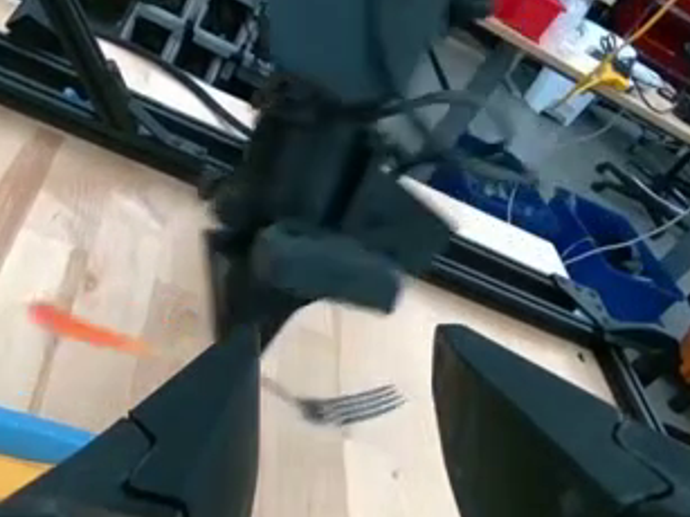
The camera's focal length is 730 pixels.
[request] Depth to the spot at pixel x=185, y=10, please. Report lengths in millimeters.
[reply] 2130 mm.
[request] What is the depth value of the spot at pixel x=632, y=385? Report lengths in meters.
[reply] 0.703 m.
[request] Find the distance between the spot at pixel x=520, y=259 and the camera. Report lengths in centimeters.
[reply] 78.7 cm.
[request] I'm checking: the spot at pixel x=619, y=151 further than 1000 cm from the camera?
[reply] No.
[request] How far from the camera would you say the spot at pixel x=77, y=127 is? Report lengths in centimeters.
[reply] 54.6 cm.
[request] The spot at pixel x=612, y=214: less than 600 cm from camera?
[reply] Yes.
